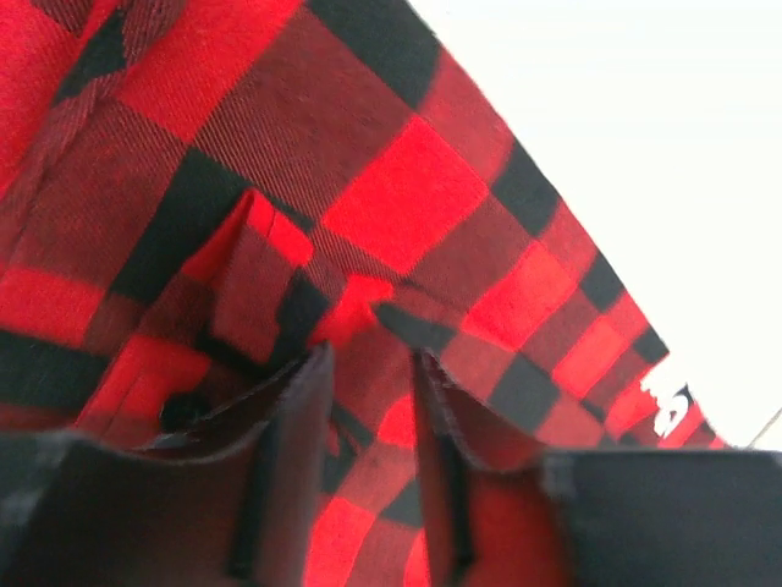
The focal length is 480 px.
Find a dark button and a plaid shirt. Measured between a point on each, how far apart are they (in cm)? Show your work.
Dark button: at (183, 410), depth ≈ 12.6 cm
Plaid shirt: at (246, 182), depth ≈ 11.4 cm
Offset in the image plane ≈ 6.1 cm
Depth offset = 12.6 − 11.4 = 1.2 cm
Distance = √(offset in the image plane² + depth offset²) = √(6.1² + 1.2²) = 6.2 cm
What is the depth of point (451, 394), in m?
0.101
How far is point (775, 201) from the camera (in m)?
0.307
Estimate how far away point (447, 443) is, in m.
0.075
